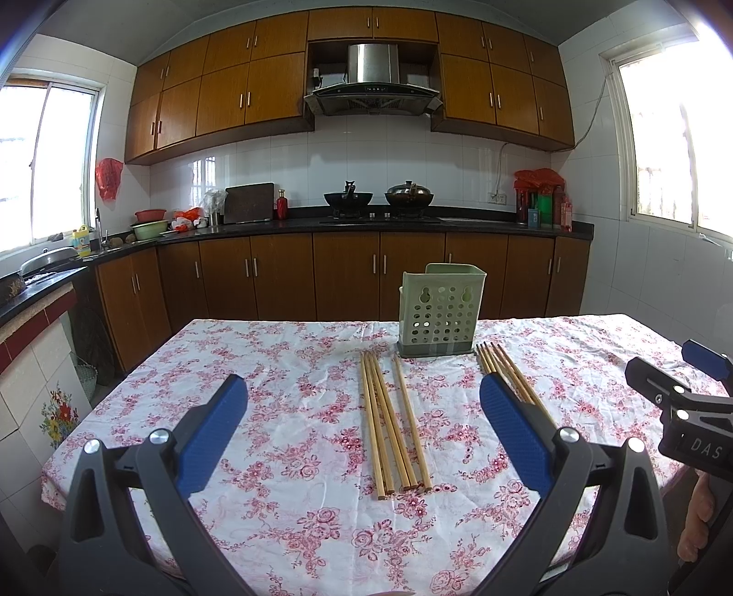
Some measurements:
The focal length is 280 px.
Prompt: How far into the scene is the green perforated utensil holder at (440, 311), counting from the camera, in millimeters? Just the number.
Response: 411

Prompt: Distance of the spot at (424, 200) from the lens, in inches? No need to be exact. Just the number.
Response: 63

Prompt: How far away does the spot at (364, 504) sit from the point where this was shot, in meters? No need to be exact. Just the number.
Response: 0.19

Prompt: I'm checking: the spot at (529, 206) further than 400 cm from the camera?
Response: Nope.

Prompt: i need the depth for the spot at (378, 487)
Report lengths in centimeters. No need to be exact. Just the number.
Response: 21

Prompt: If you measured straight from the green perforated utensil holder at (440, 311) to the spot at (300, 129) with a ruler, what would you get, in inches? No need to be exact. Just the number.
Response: 73

